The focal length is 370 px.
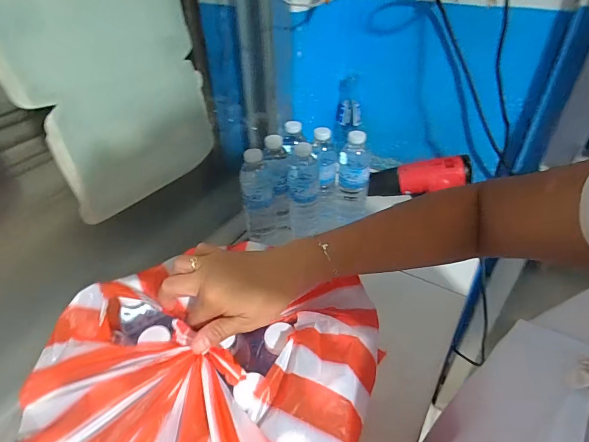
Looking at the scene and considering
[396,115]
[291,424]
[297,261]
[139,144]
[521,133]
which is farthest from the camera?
[396,115]

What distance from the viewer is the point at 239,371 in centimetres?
32.6

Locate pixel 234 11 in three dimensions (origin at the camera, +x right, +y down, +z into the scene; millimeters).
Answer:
(-114, -399, 714)

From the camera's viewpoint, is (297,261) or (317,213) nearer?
(297,261)

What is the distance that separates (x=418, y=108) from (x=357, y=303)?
585 millimetres

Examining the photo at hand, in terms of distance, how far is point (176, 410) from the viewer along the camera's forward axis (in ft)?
1.034

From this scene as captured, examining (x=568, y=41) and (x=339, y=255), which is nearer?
(x=339, y=255)

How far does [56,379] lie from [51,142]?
0.241 metres

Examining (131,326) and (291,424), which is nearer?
(291,424)

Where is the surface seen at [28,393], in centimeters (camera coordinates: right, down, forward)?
(-23.7, 15.4, 33.4)

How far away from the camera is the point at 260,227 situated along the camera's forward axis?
0.766 meters

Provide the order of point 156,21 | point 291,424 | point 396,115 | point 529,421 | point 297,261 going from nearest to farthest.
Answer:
1. point 529,421
2. point 291,424
3. point 297,261
4. point 156,21
5. point 396,115

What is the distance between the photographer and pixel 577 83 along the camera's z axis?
612 millimetres

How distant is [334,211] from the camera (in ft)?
2.525

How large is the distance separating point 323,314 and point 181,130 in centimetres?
34.6

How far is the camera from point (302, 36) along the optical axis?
2.251 ft

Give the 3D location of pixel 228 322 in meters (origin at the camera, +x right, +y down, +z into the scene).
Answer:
(-0.060, 0.093, 0.343)

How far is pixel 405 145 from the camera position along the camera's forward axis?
34.37 inches

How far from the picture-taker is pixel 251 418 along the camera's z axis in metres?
0.316

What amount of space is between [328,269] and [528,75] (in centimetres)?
56.8

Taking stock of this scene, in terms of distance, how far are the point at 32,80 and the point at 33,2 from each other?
0.226 ft

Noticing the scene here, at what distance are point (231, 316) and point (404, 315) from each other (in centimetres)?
41.1

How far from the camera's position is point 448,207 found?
37.6 cm
